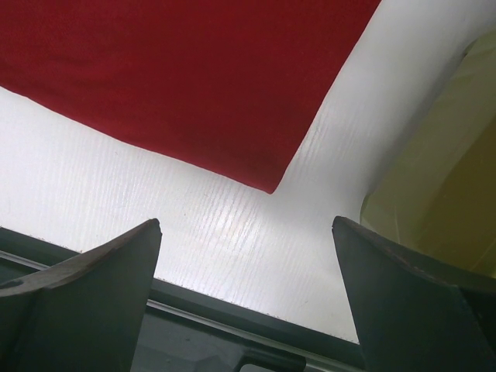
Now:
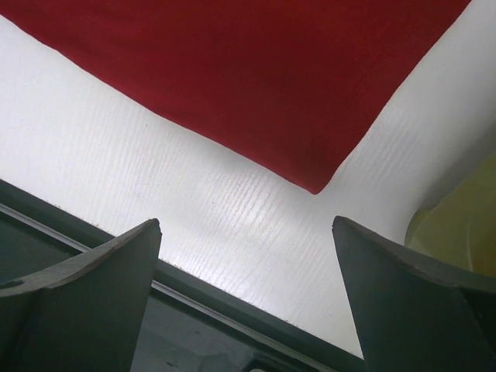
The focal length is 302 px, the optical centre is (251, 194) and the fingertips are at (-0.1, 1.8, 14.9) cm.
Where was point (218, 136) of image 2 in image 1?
[180, 153]
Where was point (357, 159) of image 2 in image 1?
[302, 158]
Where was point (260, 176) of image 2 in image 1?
[223, 185]
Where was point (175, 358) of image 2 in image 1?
[170, 368]
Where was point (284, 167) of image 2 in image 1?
[241, 173]
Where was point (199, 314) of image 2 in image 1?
[187, 321]
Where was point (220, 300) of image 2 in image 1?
[204, 305]
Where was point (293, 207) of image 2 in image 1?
[256, 208]
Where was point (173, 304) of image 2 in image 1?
[162, 316]
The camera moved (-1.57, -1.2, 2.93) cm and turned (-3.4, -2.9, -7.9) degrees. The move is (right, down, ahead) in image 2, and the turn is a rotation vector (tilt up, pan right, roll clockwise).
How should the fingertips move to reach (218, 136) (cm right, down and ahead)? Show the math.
Same point in image 1: (180, 153)
Lens distortion: small
With the camera's turn undone = (180, 153) rotated by (3.4, 2.9, 7.9) degrees = (203, 127)
Disparity in x = 203 − 218 = -15 px
Pixels from centre = 203 − 251 = -48 px
Depth = (focal length × move right − pixels from centre × move ahead) / disparity = (302 × (-1.57) − (-48) × 2.93) / (-15) = (-474.14 − (-140.64)) / (-15) = -333.5 / (-15) = 22.2 cm
Right of the camera = (x − centre x) × depth / focal length = (218 − 251) × 22.2 / 302 = -2.4 cm
Down from the camera = (y − centre y) × depth / focal length = (136 − 194) × 22.2 / 302 = -4.3 cm
From the fingertips = (right, down, depth) − fingertips = (-2.4, -4.3, 22.2) − (-0.1, 1.8, 14.9) = (-2.3, -6.1, 7.3) cm
Between the fingers? no
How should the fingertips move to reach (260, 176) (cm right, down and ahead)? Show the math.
Same point in image 1: (223, 185)
Lens distortion: small
With the camera's turn undone = (223, 185) rotated by (3.4, 2.9, 7.9) degrees = (241, 164)
Disparity in x = 241 − 260 = -19 px
Pixels from centre = 241 − 251 = -10 px
Depth = (focal length × move right − pixels from centre × move ahead) / disparity = (302 × (-1.57) − (-10) × 2.93) / (-19) = (-474.14 − (-29.3)) / (-19) = -444.84 / (-19) = 23.4 cm
Right of the camera = (x − centre x) × depth / focal length = (260 − 251) × 23.4 / 302 = 0.7 cm
Down from the camera = (y − centre y) × depth / focal length = (176 − 194) × 23.4 / 302 = -1.4 cm
From the fingertips = (right, down, depth) − fingertips = (0.7, -1.4, 23.4) − (-0.1, 1.8, 14.9) = (0.8, -3.2, 8.5) cm
Between the fingers? no
